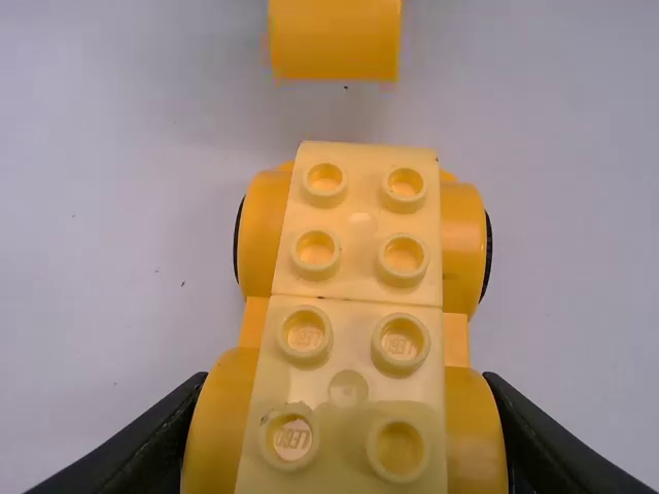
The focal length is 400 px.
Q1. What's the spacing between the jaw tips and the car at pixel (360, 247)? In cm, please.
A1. 3.9 cm

